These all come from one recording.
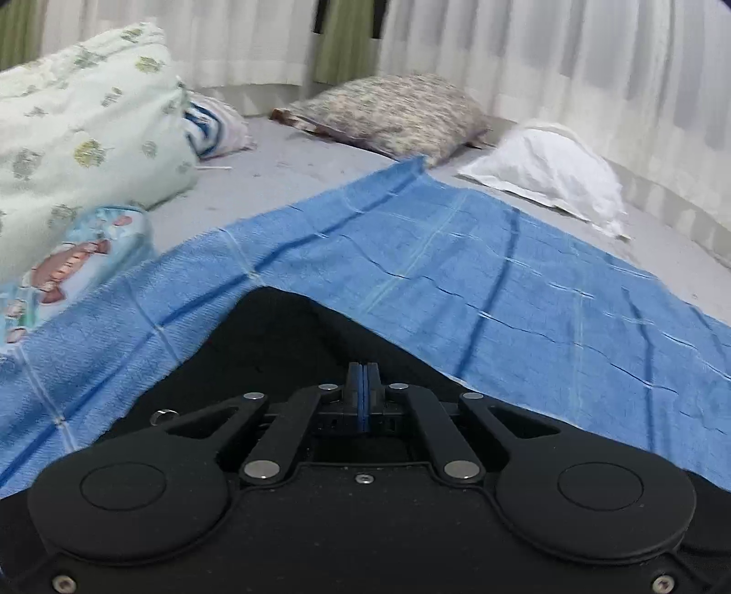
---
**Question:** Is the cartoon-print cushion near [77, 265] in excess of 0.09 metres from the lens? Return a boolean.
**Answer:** true

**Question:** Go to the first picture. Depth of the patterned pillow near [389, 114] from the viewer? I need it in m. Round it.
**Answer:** 0.80 metres

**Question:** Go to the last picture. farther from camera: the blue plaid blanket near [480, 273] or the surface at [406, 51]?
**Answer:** the surface at [406, 51]

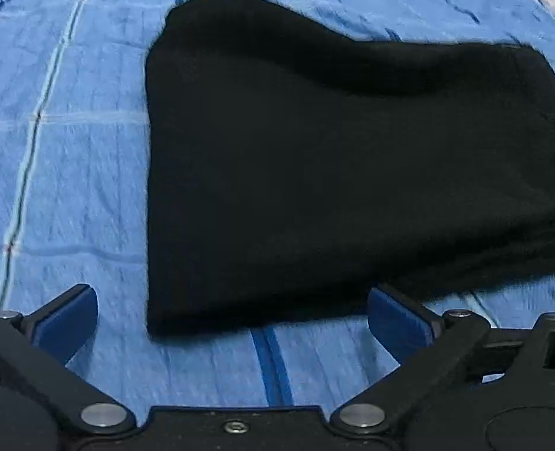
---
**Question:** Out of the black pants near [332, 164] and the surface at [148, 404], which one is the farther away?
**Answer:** the black pants near [332, 164]

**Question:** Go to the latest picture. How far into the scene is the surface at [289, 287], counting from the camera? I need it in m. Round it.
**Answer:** 0.16 metres

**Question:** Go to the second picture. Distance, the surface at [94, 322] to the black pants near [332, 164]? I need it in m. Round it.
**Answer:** 0.15 metres

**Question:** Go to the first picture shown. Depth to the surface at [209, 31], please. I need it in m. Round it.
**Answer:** 0.85 metres

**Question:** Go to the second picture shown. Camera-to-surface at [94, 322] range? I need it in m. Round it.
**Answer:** 0.13 metres

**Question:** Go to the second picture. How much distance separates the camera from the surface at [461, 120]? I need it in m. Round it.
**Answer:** 0.28 metres

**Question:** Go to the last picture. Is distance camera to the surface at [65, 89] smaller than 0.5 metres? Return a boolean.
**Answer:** true

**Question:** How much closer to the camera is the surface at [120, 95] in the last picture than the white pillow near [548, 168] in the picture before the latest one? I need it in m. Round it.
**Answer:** 0.44 metres

